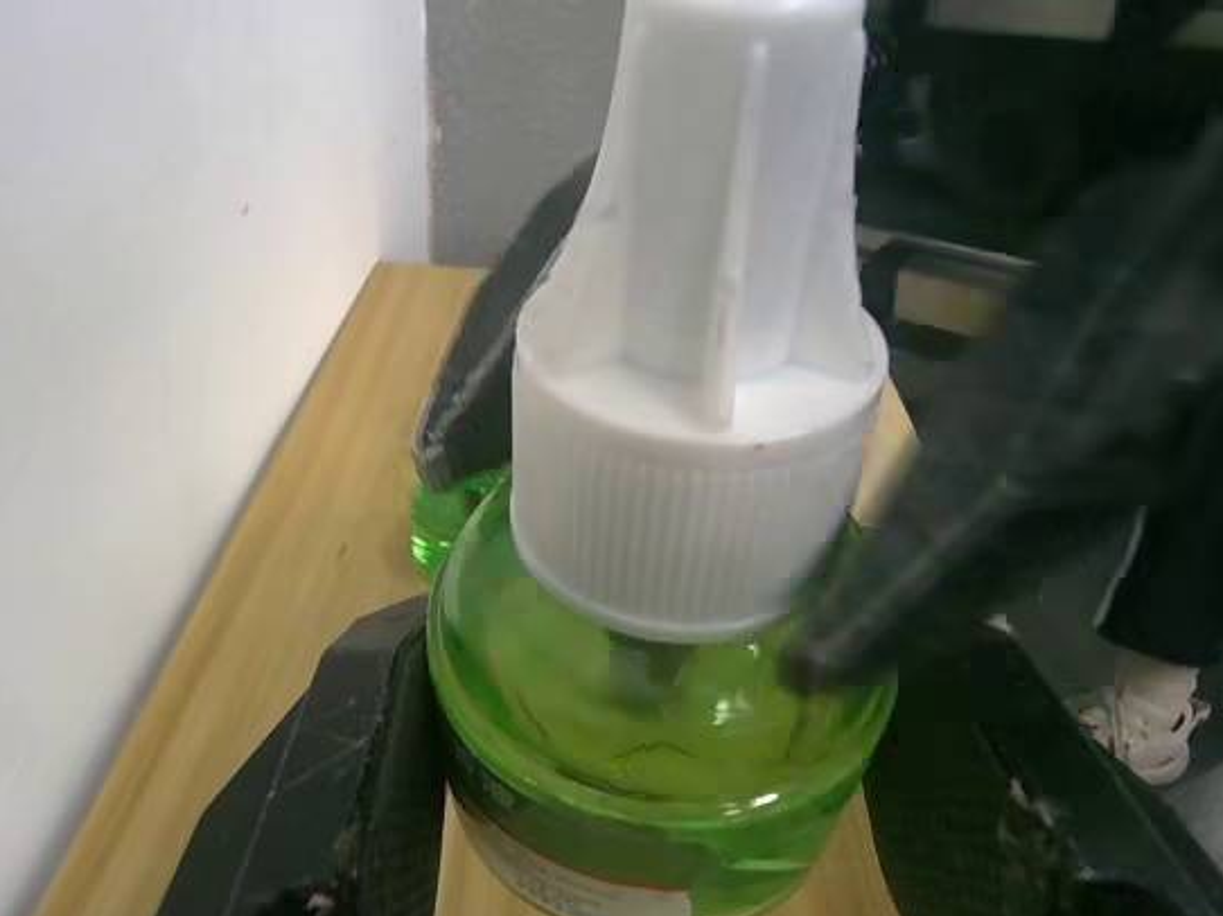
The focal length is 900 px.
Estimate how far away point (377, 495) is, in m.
0.356
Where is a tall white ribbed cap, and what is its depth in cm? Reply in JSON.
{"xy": [700, 366], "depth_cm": 5.5}
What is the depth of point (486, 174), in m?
0.629
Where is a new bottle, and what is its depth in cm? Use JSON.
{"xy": [646, 784], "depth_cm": 6.5}
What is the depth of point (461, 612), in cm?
7.2
